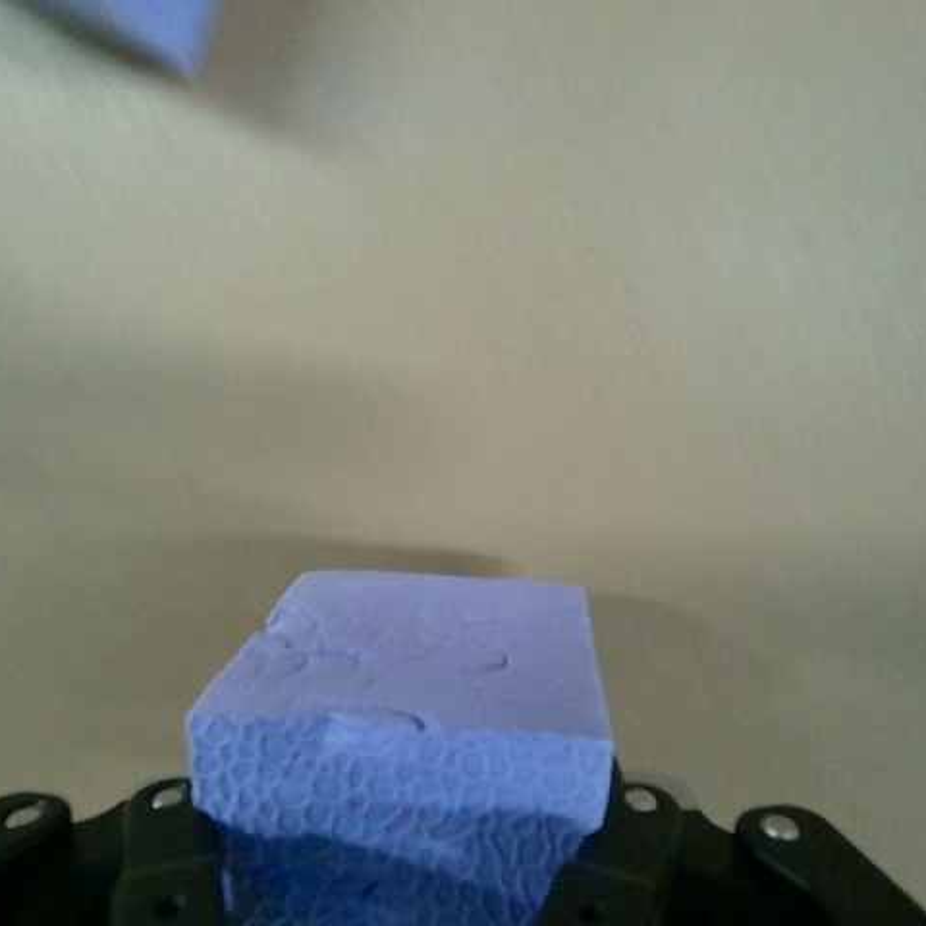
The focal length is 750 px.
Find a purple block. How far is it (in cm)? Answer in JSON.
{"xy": [400, 751], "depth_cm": 10.0}
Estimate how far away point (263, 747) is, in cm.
10.1
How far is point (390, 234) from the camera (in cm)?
17.7
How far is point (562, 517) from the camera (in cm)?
18.7
